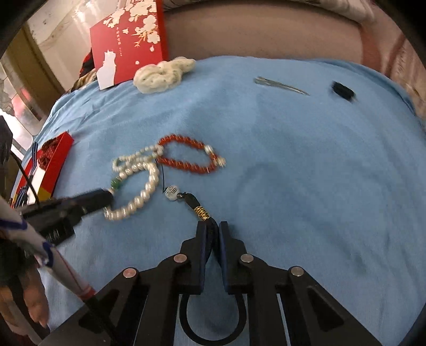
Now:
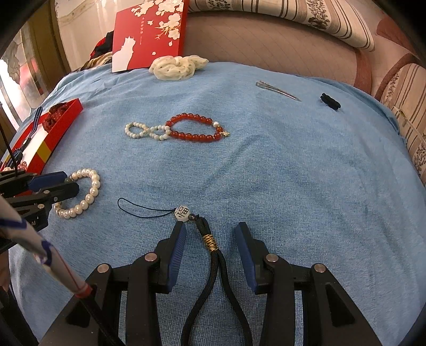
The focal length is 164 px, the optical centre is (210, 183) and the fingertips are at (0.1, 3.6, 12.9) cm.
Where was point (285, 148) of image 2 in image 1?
[296, 173]
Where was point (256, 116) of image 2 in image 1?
[257, 129]
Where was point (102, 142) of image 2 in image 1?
[94, 184]
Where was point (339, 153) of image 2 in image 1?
[360, 167]
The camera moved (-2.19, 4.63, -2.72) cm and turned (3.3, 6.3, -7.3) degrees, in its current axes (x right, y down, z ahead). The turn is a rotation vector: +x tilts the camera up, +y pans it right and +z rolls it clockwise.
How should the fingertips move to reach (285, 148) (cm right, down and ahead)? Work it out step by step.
Same point in image 1: (296, 173)
Lens distortion: too large to triangulate
Depth by eye ≈ 16.4 cm
Right of the camera ≈ 8.3 cm
Down from the camera ≈ -3.8 cm
Offset = (right, down, depth) − fingertips = (8.3, -3.8, 16.4) − (0.1, 3.6, 12.9) = (8.2, -7.4, 3.5) cm
Would closing now pinch that exact spot? no
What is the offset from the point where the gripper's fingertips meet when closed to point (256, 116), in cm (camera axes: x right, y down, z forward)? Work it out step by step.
Same point in image 1: (257, 129)
Lens distortion: too large to triangulate
Depth by eye ≈ 19.4 cm
Right of the camera ≈ 6.0 cm
Down from the camera ≈ -8.7 cm
Offset = (right, down, depth) − fingertips = (6.0, -8.7, 19.4) − (0.1, 3.6, 12.9) = (5.9, -12.3, 6.5) cm
Would closing now pinch that exact spot? no
